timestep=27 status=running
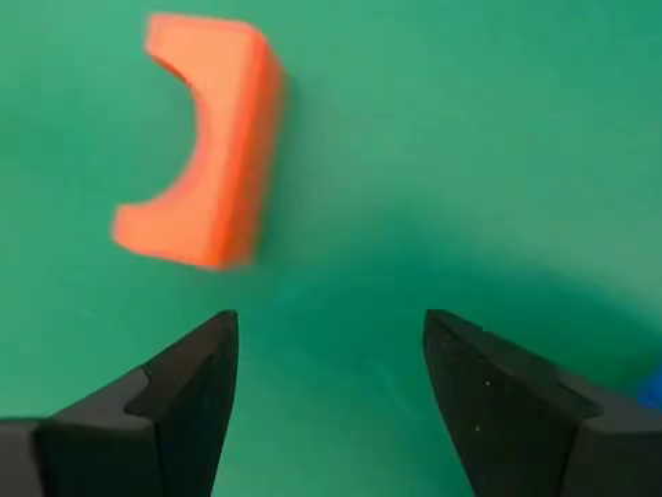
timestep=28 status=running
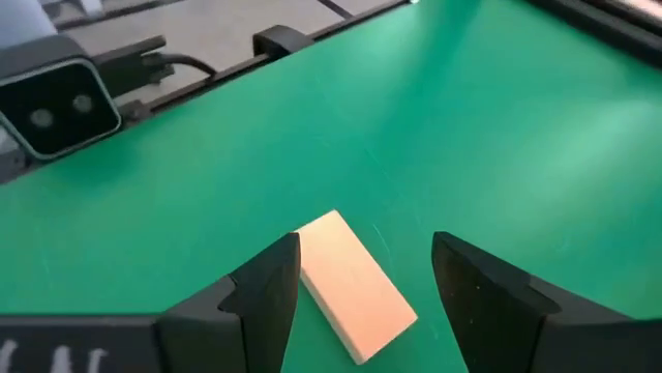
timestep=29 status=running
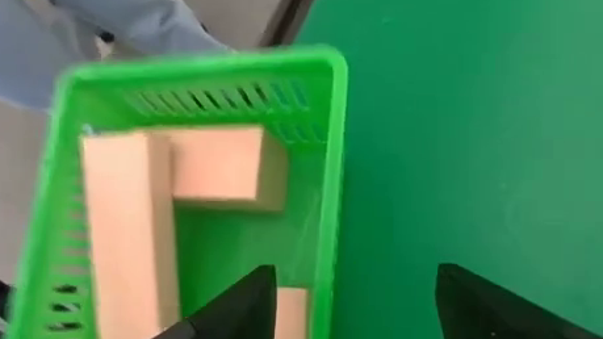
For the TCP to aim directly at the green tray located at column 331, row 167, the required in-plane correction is zero centimetres left and two centimetres up.
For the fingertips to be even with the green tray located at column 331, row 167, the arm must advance four centimetres.
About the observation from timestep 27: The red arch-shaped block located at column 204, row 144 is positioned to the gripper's left.
